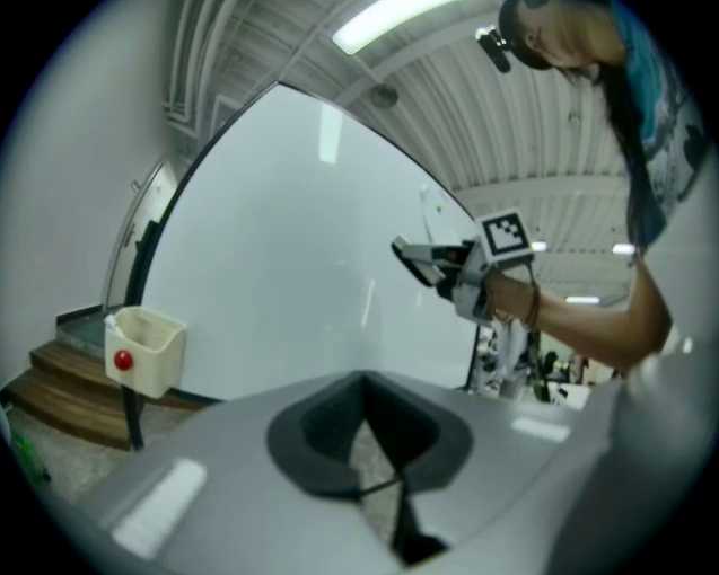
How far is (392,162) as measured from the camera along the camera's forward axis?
0.509 metres

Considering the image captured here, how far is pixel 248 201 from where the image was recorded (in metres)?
0.302

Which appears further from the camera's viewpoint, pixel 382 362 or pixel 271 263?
pixel 382 362

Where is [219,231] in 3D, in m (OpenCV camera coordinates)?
(-0.278, -0.111, 0.275)

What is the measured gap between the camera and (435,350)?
563 mm

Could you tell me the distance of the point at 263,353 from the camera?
1.002 feet

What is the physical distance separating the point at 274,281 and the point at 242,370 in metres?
0.194

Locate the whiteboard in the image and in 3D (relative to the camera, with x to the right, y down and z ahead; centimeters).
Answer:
(304, 247), at (-12.1, -8.8, 35.8)

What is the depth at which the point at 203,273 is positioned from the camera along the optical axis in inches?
10.19

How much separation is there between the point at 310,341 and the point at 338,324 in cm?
7.2

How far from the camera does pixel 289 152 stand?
0.343m

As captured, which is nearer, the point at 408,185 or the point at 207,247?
the point at 207,247

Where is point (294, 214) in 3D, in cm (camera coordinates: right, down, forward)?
(-14.6, -16.3, 35.0)

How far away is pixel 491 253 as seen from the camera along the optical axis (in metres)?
0.176

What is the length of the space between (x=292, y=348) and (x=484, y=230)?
0.393 m

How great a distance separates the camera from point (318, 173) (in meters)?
0.380

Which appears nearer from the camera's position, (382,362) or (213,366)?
(213,366)

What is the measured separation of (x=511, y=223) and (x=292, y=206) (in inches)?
15.78
